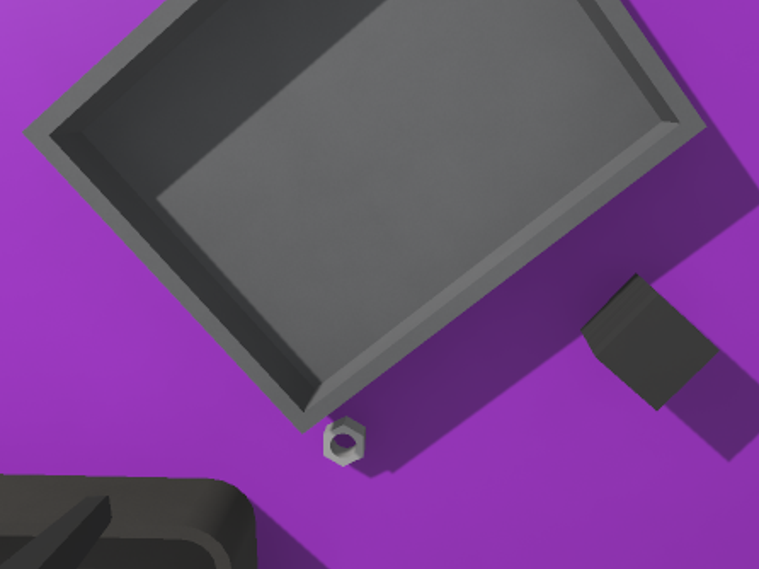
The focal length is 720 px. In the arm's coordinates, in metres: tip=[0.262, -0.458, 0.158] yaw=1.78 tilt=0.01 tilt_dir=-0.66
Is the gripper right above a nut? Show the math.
Nut: at (337, 450)
Spot straight below the gripper: (450, 305)
Gap right in the picture ≈ -0.037 m
Gap up in the picture ≈ -0.054 m
Picture right, in the arm's axes = (cos(yaw), sin(yaw)) = (cos(1.78), sin(1.78)) = (-0.208, 0.978)
Picture up, in the arm's axes = (-sin(yaw), cos(yaw)) = (-0.978, -0.208)
Move = gap right · picture right + gap up · picture up = -0.037 · (-0.208, 0.978) + (-0.054) · (-0.978, -0.208) = (0.061, -0.025) m
Goal = tip + move = (0.262, -0.458) + (0.061, -0.025) = (0.323, -0.483) m
Distance to move = √(0.061² + (-0.025)²) = 0.066 m
Lined up (within 0.02 m)? 0.066 ≥ 0.02, so no
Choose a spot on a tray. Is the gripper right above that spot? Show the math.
Tray: at (366, 120)
Spot straight below the gripper: (450, 305)
Gap right in the picture ≈ -0.024 m
Gap up in the picture ≈ 0.051 m
Picture right, in the arm's axes = (cos(yaw), sin(yaw)) = (cos(1.78), sin(1.78)) = (-0.208, 0.978)
Picture up, in the arm's axes = (-sin(yaw), cos(yaw)) = (-0.978, -0.208)
Move = gap right · picture right + gap up · picture up = -0.024 · (-0.208, 0.978) + 0.051 · (-0.978, -0.208) = (-0.045, -0.034) m
Goal = tip + move = (0.262, -0.458) + (-0.045, -0.034) = (0.217, -0.492) m
Distance to move = √((-0.045)² + (-0.034)²) = 0.056 m
Lined up (within 0.02 m)? 0.056 ≥ 0.02, so no
